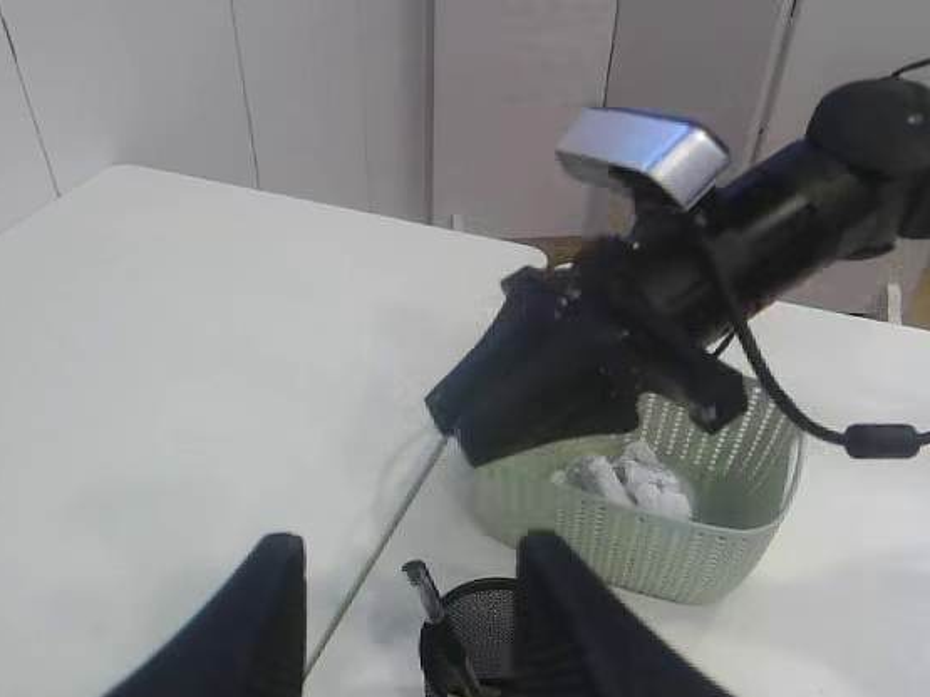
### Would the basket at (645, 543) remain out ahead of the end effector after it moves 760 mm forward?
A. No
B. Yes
A. No

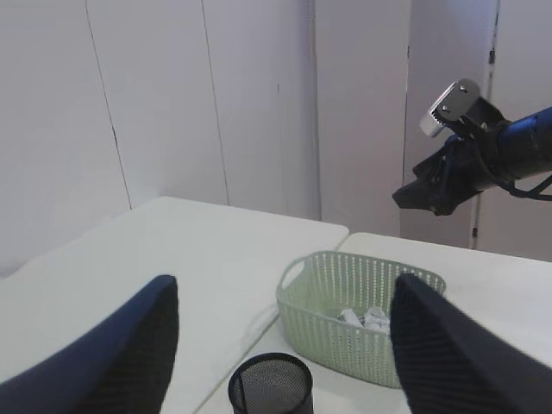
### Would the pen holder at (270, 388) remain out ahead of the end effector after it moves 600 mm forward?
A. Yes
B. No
B. No

